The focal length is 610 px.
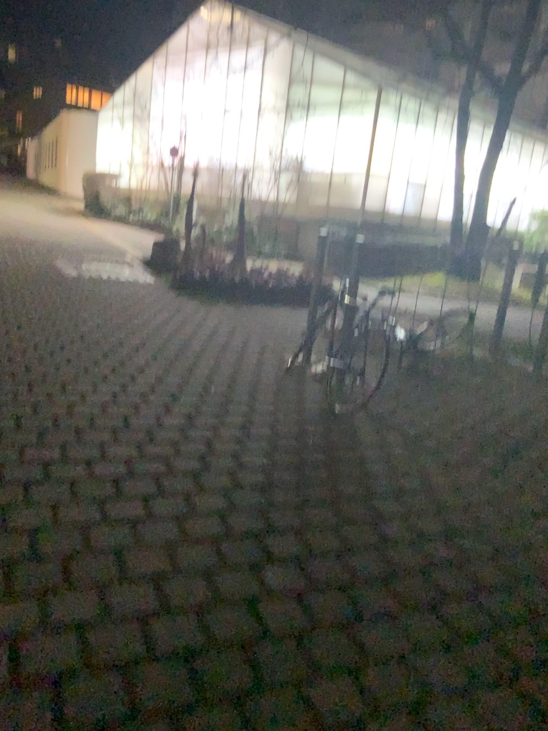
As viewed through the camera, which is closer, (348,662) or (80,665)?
(80,665)

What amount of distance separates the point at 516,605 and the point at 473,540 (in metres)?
0.48

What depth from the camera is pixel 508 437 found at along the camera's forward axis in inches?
174

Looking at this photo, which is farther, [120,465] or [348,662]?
[120,465]

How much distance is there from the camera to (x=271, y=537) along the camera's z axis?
2.69 m

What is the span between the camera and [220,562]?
2.44m

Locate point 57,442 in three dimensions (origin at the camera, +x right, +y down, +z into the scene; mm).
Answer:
(-1159, 457, 3264)

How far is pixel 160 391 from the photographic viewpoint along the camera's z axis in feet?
14.3

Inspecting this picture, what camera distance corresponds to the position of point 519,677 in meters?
2.08

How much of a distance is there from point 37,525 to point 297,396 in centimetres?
253

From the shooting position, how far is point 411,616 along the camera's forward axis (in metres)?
2.31

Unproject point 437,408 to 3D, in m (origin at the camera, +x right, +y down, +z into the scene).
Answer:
(1.32, 0.41, 4.89)

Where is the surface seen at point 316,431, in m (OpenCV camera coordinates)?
(0.29, 0.49, 4.04)

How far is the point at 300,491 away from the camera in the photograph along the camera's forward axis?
315 cm

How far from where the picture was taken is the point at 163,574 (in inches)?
91.2

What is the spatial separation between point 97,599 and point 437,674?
46.6 inches

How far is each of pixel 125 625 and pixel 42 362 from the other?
9.77ft

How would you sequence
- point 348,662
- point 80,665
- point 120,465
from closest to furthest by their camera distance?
point 80,665 < point 348,662 < point 120,465

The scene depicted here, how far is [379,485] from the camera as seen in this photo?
3.36 metres

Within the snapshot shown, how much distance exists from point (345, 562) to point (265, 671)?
2.41ft

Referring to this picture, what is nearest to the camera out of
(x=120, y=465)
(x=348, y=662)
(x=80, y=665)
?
(x=80, y=665)

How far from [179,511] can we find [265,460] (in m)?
0.80
